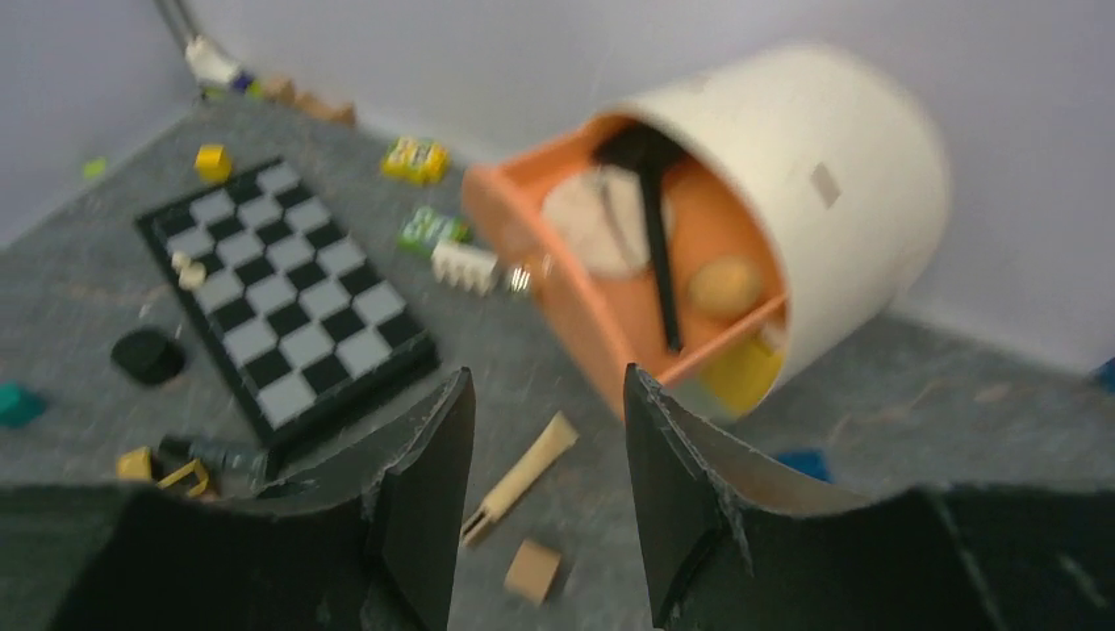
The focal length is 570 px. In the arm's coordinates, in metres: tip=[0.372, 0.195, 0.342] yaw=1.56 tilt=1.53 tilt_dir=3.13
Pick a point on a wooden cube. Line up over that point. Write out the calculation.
Wooden cube: at (531, 572)
Spot straight below the gripper: (537, 604)
Gap right in the image ≈ -0.004 m
Gap up in the image ≈ 0.019 m
Image right, in the arm's axes = (cos(yaw), sin(yaw)) = (cos(1.56), sin(1.56)) = (0.011, 1.000)
Image up, in the arm's axes = (-sin(yaw), cos(yaw)) = (-1.000, 0.011)
Move = gap right × image right + gap up × image up = -0.004 × (0.011, 1.000) + 0.019 × (-1.000, 0.011) = (-0.019, -0.004) m
New position = tip + move = (0.372, 0.195) + (-0.019, -0.004) = (0.353, 0.191) m
Distance to move = √((-0.019)² + (-0.004)²) = 0.019 m
Lined up before moving (within 0.02 m)? 0.019 < 0.02, so yes
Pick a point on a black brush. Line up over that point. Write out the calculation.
Black brush: at (637, 150)
Spot straight below the gripper: (537, 604)
Gap right in the image ≈ 0.064 m
Gap up in the image ≈ 0.257 m
Image right, in the arm's axes = (cos(yaw), sin(yaw)) = (cos(1.56), sin(1.56)) = (0.011, 1.000)
Image up, in the arm's axes = (-sin(yaw), cos(yaw)) = (-1.000, 0.011)
Move = gap right × image right + gap up × image up = 0.064 × (0.011, 1.000) + 0.257 × (-1.000, 0.011) = (-0.256, 0.067) m
New position = tip + move = (0.372, 0.195) + (-0.256, 0.067) = (0.116, 0.262) m
Distance to move = √((-0.256)² + 0.067²) = 0.265 m
Lined up before moving (within 0.02 m)? 0.265 ≥ 0.02, so no
